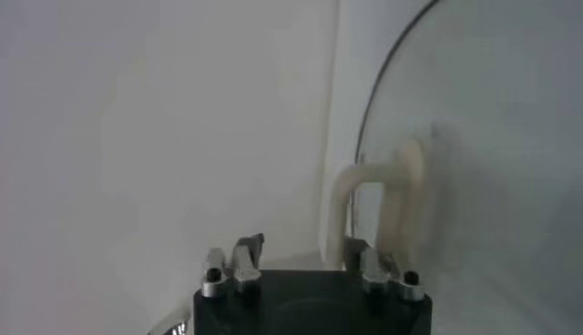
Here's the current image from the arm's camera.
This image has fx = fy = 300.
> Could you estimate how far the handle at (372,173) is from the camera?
roughly 197 millimeters
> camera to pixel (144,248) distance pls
roughly 502 millimeters
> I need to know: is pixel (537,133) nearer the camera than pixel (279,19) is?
yes
